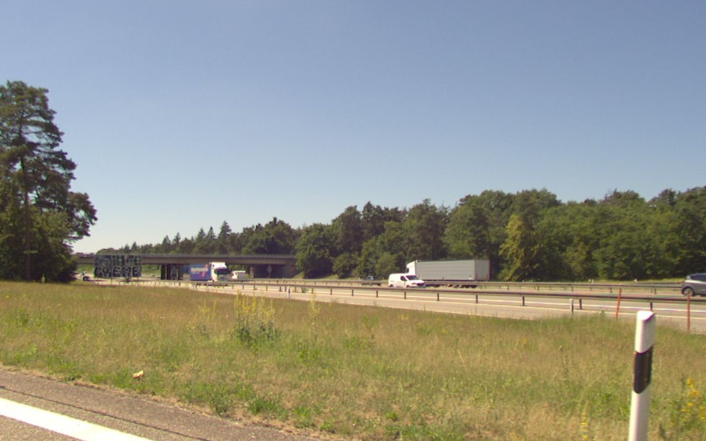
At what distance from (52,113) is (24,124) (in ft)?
15.6

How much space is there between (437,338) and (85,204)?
207ft

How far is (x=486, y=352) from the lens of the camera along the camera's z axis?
9792 mm

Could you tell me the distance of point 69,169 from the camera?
53608 mm

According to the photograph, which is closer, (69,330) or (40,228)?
(69,330)

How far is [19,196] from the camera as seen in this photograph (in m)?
58.7

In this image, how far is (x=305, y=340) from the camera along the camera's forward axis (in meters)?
10.7

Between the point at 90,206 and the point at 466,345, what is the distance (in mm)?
64107

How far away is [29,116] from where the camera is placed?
173ft

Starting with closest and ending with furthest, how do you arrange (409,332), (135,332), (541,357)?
(541,357) < (135,332) < (409,332)

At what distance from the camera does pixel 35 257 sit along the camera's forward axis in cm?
5707

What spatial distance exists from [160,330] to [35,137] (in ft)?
173

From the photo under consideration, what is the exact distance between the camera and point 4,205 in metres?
53.3

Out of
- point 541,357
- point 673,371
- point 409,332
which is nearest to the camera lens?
point 673,371

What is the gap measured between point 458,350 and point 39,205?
68.6 metres

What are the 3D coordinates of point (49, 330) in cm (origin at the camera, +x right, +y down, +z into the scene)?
(-528, 186, 1063)

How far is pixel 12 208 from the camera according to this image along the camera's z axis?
5187 centimetres

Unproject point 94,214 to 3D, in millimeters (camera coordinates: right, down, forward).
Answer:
(-28912, -637, 69235)

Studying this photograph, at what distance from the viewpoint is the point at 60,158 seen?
179ft

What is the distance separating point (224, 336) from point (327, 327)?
10.5 ft

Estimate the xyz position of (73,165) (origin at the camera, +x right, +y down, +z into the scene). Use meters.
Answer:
(-24.34, -4.70, 53.77)

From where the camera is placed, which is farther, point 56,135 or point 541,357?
point 56,135
